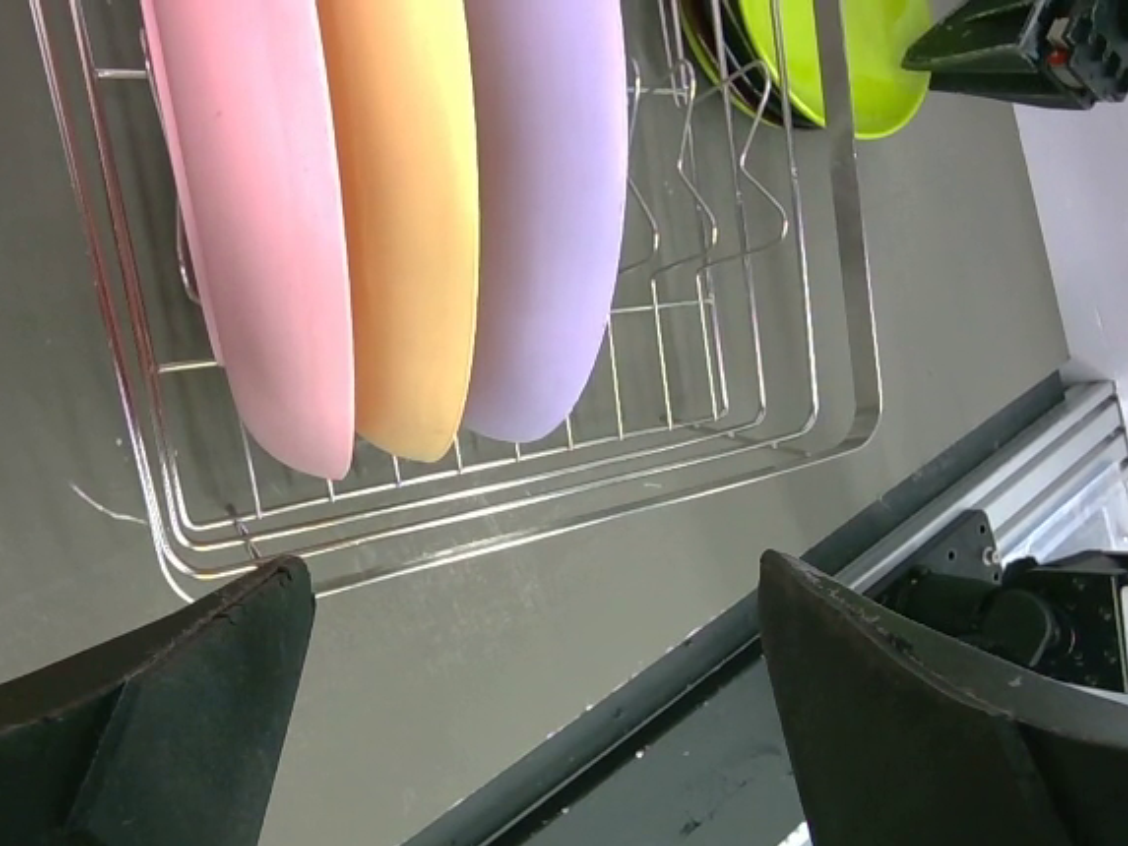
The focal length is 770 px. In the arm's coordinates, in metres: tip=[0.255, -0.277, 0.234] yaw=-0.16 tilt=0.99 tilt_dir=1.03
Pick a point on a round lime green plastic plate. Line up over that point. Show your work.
Round lime green plastic plate: pixel (880, 107)
Spot straight below the gripper: (301, 527)
Offset right in the picture ≈ 0.323 m
Offset up in the picture ≈ 0.240 m
Picture right, in the arm's axes = (cos(yaw), sin(yaw)) = (cos(-0.16), sin(-0.16)) = (0.987, -0.159)
Picture up, in the arm's axes = (-sin(yaw), cos(yaw)) = (0.159, 0.987)
Move = offset right · picture right + offset up · picture up = 0.323 · (0.987, -0.159) + 0.240 · (0.159, 0.987) = (0.357, 0.186) m
Goal = tip + move = (0.255, -0.277) + (0.357, 0.186) = (0.612, -0.091) m
Distance to move = √(0.357² + 0.186²) = 0.403 m
Lined up before the move (within 0.02 m)? 0.403 ≥ 0.02, so no
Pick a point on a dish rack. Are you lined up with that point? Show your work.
Dish rack: pixel (705, 398)
Spot straight below the gripper: (301, 527)
Offset right in the picture ≈ 0.229 m
Offset up in the picture ≈ 0.068 m
Picture right, in the arm's axes = (cos(yaw), sin(yaw)) = (cos(-0.16), sin(-0.16)) = (0.987, -0.159)
Picture up, in the arm's axes = (-sin(yaw), cos(yaw)) = (0.159, 0.987)
Move = offset right · picture right + offset up · picture up = 0.229 · (0.987, -0.159) + 0.068 · (0.159, 0.987) = (0.237, 0.031) m
Goal = tip + move = (0.255, -0.277) + (0.237, 0.031) = (0.492, -0.246) m
Distance to move = √(0.237² + 0.031²) = 0.239 m
Lined up (within 0.02 m)? 0.239 ≥ 0.02, so no
